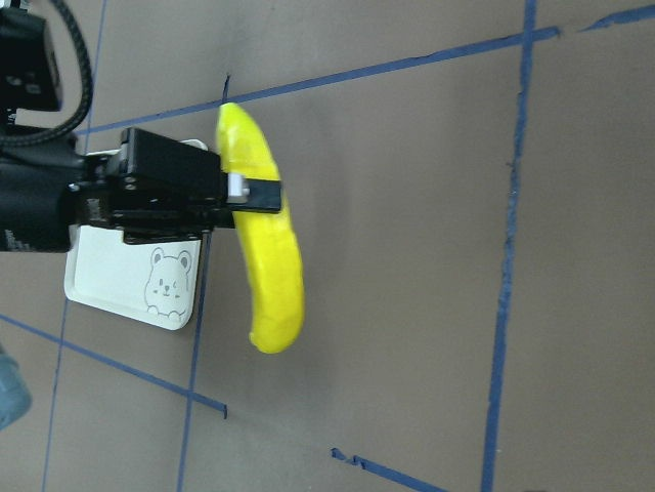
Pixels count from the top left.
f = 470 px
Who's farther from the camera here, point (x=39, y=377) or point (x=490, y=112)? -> point (x=39, y=377)
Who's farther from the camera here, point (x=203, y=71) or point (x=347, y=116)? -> point (x=203, y=71)
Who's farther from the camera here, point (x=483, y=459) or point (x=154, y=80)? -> point (x=154, y=80)
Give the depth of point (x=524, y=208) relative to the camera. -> 0.391 m
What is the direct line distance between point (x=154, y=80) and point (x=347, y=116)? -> 0.416 m
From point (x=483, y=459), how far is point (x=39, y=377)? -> 0.872 m
